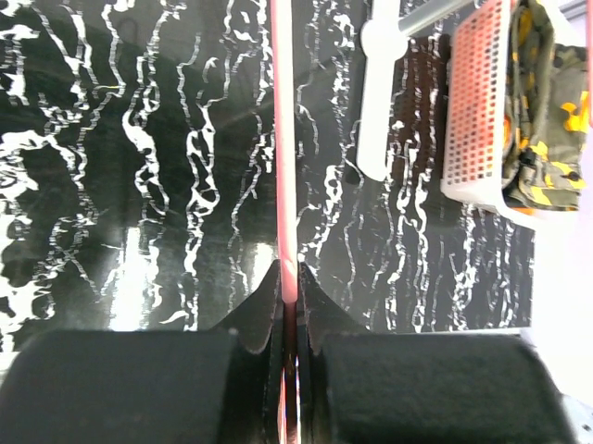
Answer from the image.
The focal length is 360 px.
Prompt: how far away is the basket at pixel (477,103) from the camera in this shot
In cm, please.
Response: 49.8

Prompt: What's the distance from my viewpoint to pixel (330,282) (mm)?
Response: 427

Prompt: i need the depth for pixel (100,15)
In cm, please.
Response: 28.8

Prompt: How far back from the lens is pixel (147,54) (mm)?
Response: 309

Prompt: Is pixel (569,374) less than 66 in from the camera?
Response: Yes

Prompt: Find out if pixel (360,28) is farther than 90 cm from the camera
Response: No

